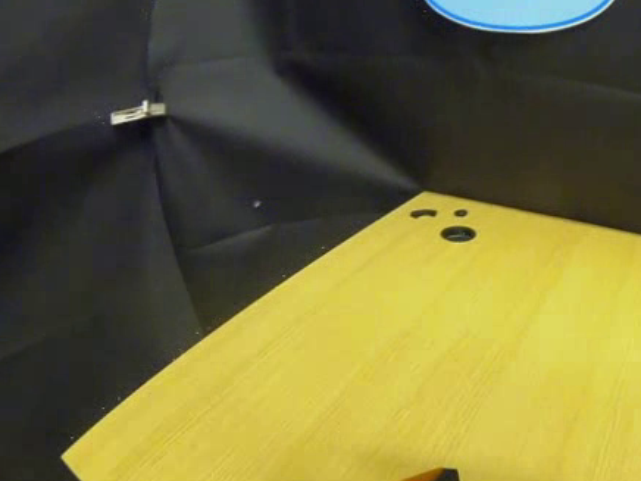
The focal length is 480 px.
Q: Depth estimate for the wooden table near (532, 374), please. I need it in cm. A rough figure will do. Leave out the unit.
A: 40
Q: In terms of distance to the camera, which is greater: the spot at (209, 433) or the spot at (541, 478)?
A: spot at (209, 433)
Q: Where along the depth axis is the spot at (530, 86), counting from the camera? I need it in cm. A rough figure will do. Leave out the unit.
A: 57
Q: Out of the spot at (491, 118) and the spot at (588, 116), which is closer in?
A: spot at (588, 116)
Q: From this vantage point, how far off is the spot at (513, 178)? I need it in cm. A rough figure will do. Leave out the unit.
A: 68
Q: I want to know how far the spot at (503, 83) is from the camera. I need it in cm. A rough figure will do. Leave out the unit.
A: 60
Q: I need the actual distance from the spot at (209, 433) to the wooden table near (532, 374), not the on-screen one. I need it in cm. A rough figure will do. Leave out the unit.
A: 32
